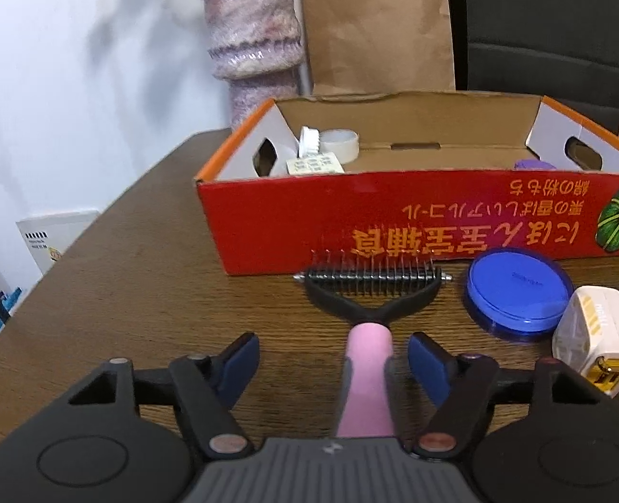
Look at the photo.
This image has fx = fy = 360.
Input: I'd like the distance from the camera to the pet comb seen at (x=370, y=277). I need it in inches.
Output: 7.8 in
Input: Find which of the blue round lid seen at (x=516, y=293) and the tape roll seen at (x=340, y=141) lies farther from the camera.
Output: The tape roll
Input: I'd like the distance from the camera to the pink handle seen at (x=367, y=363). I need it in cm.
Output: 13.6 cm
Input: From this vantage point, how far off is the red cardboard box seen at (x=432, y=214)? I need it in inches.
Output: 7.6 in
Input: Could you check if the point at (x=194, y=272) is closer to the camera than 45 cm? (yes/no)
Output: Yes
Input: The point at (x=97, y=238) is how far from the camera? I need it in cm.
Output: 31.7 cm
